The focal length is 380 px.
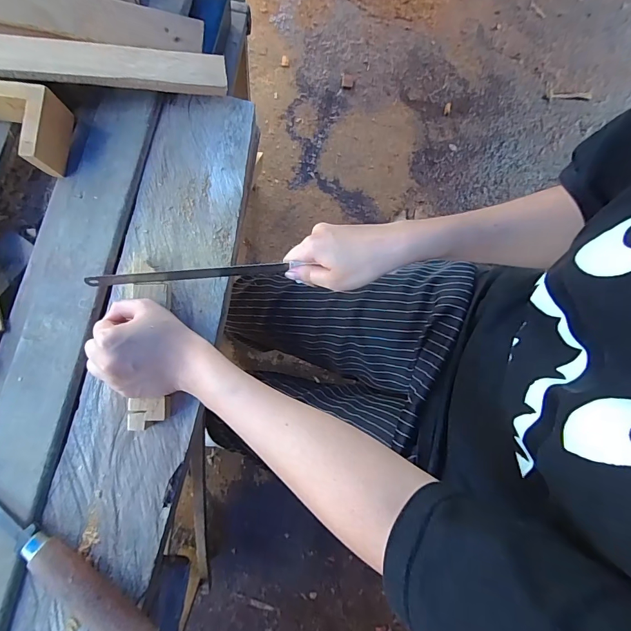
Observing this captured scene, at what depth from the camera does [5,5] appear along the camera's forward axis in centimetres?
35.6

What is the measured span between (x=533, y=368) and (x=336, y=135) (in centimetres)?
112.8

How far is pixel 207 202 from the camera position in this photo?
42.4 centimetres

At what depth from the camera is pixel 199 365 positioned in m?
0.323

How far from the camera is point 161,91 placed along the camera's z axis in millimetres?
411

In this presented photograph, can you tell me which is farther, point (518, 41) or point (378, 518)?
point (518, 41)

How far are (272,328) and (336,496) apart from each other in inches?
12.14

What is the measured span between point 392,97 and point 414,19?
1.222ft

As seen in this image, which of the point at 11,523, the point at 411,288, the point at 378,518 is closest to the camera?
the point at 378,518

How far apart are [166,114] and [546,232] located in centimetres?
42.3

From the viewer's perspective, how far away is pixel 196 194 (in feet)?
1.388

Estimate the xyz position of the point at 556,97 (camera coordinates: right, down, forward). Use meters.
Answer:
(0.841, -0.778, 1.405)

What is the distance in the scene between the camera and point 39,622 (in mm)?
334

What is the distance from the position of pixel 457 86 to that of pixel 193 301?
136.9cm

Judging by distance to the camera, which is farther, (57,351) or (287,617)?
(287,617)

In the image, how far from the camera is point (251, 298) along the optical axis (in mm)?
557

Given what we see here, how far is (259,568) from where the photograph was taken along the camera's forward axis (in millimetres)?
982

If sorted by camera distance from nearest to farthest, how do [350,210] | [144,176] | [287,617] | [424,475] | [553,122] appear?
[424,475], [144,176], [287,617], [350,210], [553,122]

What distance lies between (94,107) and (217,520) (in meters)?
0.947

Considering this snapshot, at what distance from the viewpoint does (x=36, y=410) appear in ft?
1.151

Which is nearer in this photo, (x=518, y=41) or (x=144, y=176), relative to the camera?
(x=144, y=176)

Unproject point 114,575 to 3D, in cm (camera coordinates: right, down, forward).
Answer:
(-18.8, 23.9, 34.8)

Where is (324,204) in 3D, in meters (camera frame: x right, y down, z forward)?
(0.021, -0.350, 1.175)
